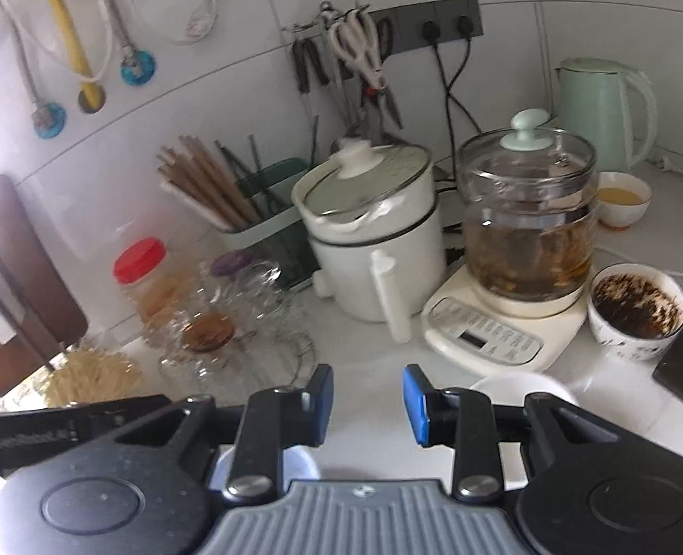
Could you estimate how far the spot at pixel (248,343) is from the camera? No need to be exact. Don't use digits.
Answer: Forty-one centimetres.
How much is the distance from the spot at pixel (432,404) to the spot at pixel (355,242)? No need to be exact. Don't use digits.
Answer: Thirty-four centimetres.
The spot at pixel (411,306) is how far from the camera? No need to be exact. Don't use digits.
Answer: Forty-seven centimetres.
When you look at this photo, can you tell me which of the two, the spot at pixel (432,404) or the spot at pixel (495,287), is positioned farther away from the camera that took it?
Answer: The spot at pixel (495,287).
